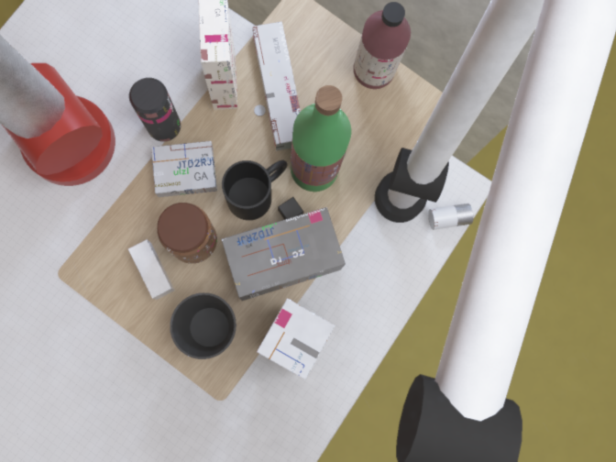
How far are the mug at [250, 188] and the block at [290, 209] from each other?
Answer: 7.6cm
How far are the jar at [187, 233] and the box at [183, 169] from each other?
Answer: 14.6cm
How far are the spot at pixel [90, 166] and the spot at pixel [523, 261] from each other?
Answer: 75.0cm
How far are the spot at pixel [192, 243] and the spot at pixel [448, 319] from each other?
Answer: 123.4cm
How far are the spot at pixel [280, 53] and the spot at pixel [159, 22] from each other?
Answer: 20.9cm
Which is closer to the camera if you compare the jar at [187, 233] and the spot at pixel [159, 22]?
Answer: the jar at [187, 233]
